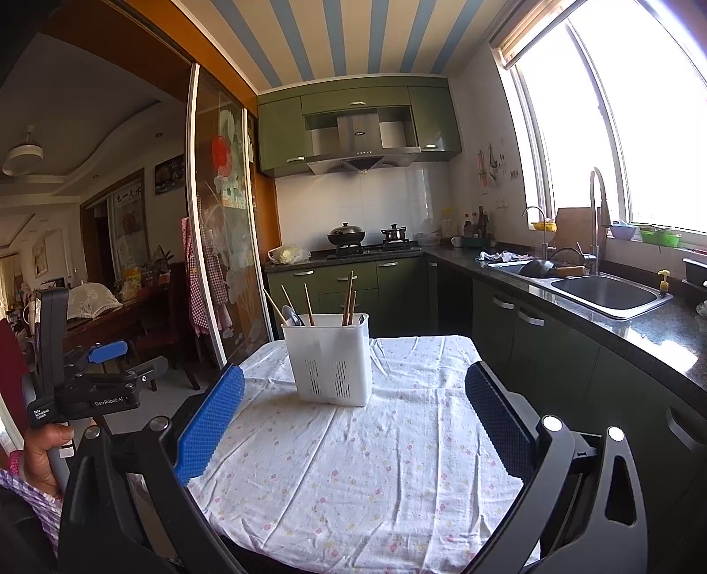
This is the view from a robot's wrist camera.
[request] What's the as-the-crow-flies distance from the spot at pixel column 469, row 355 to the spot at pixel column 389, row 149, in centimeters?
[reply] 188.7cm
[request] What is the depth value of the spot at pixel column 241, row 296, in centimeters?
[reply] 170.6cm
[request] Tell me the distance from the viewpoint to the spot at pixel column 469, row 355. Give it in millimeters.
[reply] 574mm
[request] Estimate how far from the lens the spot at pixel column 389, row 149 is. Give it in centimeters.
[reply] 195.3cm
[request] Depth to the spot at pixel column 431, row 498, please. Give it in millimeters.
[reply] 243mm
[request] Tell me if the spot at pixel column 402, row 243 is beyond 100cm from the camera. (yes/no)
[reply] yes
